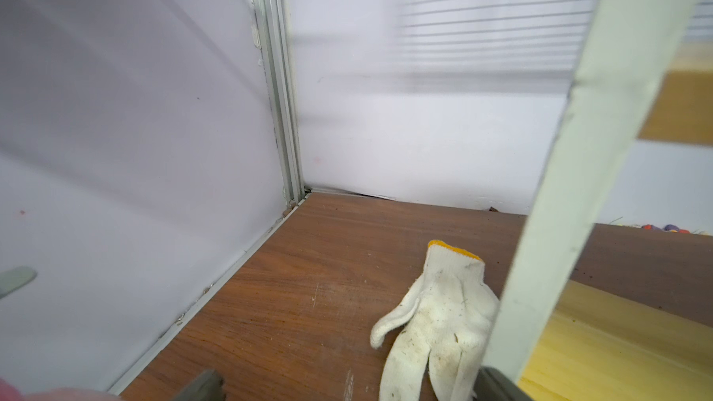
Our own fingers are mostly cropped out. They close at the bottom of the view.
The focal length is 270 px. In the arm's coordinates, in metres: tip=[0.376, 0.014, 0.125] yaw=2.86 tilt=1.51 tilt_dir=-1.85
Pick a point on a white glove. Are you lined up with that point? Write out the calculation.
White glove: pixel (430, 336)
Going straight down, the gripper lands: below the image
Gap right in the image ≈ 0.071 m
Gap up in the image ≈ 0.100 m
Image right, in the arm's axes = (cos(yaw), sin(yaw)) = (cos(2.86), sin(2.86)) = (-0.961, 0.278)
Image up, in the arm's axes = (-sin(yaw), cos(yaw)) = (-0.278, -0.961)
Move = gap right × image right + gap up × image up = 0.071 × (-0.961, 0.278) + 0.100 × (-0.278, -0.961) = (-0.096, -0.076) m
New position = tip + move = (0.376, 0.014) + (-0.096, -0.076) = (0.280, -0.062) m
Length of the move = √((-0.096)² + (-0.076)²) = 0.122 m
Lined up (within 0.02 m)? 0.122 ≥ 0.02, so no
